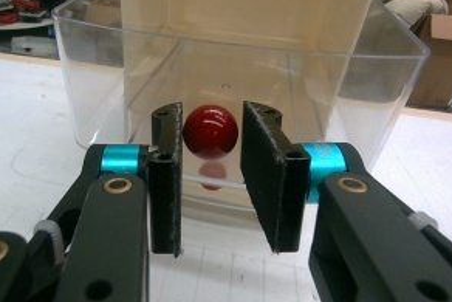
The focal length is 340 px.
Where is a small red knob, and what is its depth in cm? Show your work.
Location: (209, 132)
Edges: (210, 104), (210, 158)
Span in the image = 158 - 104 = 54 px
Physical span ≈ 1.9 cm
Distance from the camera = focal length × physical span / span in the image = 340 × 1.9 / 54 = 12.0 cm
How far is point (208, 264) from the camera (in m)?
0.208
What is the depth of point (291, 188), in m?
0.078
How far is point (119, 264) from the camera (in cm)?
5.0
